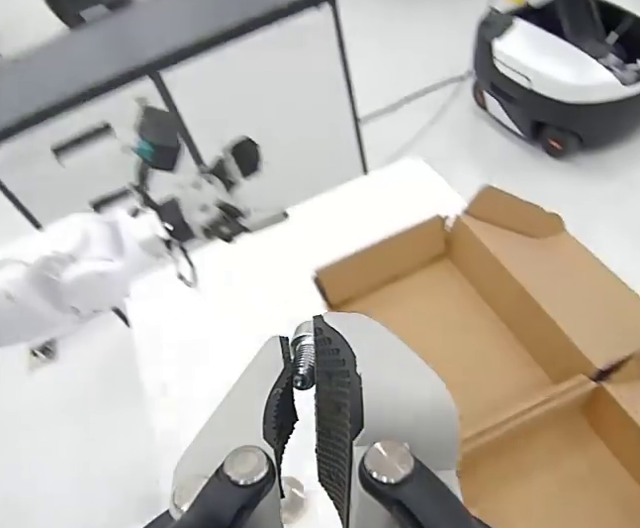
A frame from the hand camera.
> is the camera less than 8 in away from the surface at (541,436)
No.
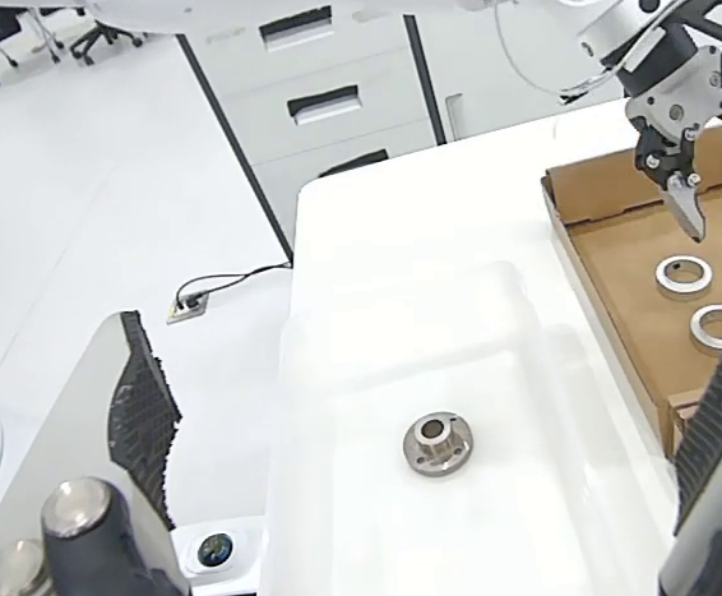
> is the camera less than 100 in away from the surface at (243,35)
Yes.
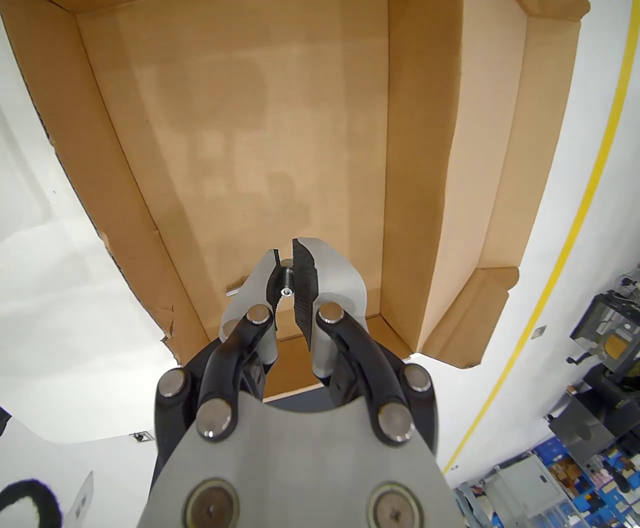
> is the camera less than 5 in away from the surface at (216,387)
Yes.
